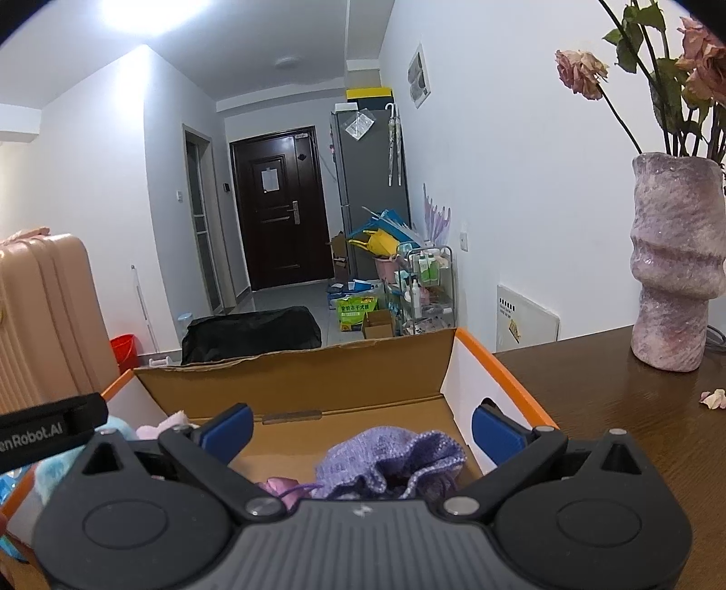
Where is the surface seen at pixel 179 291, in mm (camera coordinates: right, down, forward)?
(-1528, -302, 2484)

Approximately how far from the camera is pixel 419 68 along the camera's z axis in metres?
1.530

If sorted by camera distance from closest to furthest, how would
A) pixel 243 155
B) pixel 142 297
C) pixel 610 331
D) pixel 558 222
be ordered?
pixel 610 331
pixel 558 222
pixel 142 297
pixel 243 155

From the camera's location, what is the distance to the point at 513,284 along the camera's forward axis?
1132 millimetres

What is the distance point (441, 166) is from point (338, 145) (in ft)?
3.779

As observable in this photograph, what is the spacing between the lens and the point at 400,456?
0.116m

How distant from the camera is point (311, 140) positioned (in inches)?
151.66

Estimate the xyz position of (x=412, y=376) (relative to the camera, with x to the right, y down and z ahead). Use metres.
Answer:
(0.043, 0.044, 0.299)

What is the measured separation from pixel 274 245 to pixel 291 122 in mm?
1679

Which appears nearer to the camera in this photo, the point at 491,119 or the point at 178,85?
the point at 491,119

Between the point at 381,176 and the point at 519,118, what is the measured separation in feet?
6.022

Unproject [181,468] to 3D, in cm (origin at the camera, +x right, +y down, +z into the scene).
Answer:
(-4.4, 3.3, 6.7)

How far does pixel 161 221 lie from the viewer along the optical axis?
2211 mm

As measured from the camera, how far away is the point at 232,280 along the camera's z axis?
3.668m

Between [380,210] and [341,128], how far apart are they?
2.504 feet

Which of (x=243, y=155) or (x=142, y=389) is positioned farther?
(x=243, y=155)

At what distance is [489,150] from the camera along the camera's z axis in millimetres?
1081

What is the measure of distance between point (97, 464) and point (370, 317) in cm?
207.1

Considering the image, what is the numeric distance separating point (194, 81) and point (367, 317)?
10.515ft

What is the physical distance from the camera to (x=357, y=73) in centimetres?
273.2

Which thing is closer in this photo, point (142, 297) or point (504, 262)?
point (504, 262)

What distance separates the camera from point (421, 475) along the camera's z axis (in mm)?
113

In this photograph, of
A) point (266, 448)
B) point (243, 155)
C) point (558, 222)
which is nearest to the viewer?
point (266, 448)
